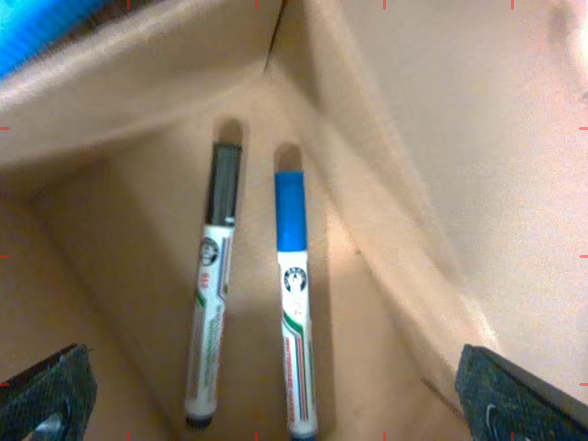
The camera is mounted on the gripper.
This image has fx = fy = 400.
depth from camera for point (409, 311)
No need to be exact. 18 centimetres.
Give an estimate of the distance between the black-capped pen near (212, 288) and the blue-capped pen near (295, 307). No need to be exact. 4 centimetres.
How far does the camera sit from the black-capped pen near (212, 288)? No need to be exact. 19 centimetres.
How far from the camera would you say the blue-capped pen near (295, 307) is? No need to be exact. 20 centimetres.
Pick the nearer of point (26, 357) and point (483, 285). Point (26, 357).
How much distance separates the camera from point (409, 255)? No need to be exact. 15 centimetres.
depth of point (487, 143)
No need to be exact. 21 centimetres.
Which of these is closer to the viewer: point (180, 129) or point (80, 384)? Point (80, 384).
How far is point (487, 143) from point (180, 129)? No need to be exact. 16 centimetres.
